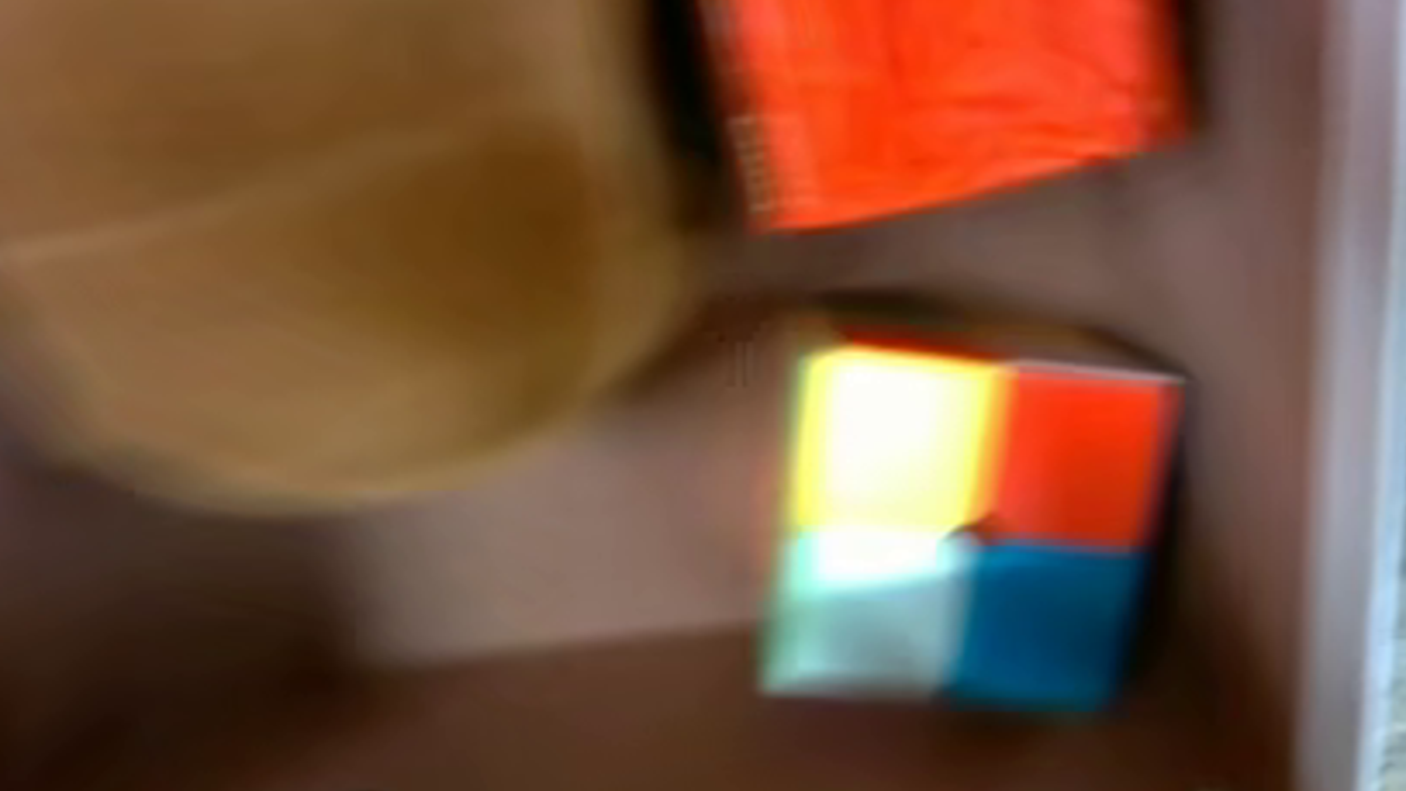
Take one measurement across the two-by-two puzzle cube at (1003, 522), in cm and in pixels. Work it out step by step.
Real span ~ 5.2 cm
Edge pixels: (784, 496), (1147, 539)
Span in the image = sqrt((1147 - 784)**2 + (539 - 496)**2) = 366 px
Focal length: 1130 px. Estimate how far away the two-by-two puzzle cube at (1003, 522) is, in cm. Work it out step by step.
Distance from the camera = focal length * real span / span in the image = 1130 * 5.2 / 366 = 16.1 cm
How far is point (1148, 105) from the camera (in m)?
0.12
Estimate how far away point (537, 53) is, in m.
0.12
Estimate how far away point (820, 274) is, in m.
0.20
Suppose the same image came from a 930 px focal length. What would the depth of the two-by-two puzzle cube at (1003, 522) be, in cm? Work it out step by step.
Distance from the camera = focal length * real span / span in the image = 930 * 5.2 / 366 = 13.2 cm
